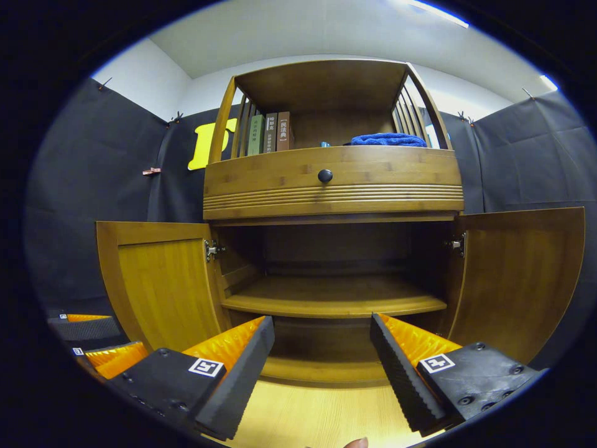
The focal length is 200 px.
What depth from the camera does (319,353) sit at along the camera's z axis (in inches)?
21.54

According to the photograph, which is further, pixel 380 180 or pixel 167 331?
pixel 380 180

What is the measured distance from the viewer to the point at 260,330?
119mm

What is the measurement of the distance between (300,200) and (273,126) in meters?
0.44

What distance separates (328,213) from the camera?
0.35 metres

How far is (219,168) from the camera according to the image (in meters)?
0.39

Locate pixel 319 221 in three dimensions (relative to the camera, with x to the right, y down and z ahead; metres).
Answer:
(0.038, -0.005, 0.364)

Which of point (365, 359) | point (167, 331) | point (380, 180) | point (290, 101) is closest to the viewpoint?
point (167, 331)

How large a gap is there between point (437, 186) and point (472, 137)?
1190 mm

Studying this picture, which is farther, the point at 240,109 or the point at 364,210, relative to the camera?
the point at 240,109

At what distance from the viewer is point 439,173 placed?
0.991 feet

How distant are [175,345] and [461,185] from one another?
24.33 inches

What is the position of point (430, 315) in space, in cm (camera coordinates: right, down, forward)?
(33.6, 27.0, 38.4)

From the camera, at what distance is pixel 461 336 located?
0.759 feet

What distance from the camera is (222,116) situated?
427 millimetres

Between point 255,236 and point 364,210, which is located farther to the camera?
point 255,236

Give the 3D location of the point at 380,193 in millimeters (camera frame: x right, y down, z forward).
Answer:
(143, -63, 327)

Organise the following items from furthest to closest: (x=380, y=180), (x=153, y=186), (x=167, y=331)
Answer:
(x=153, y=186)
(x=380, y=180)
(x=167, y=331)

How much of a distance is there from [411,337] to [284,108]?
0.89 meters

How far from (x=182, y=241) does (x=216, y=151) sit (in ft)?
0.85

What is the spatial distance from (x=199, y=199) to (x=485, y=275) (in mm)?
1070

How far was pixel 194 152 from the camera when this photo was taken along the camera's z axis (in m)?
0.87

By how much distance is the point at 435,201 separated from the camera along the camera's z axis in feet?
1.00
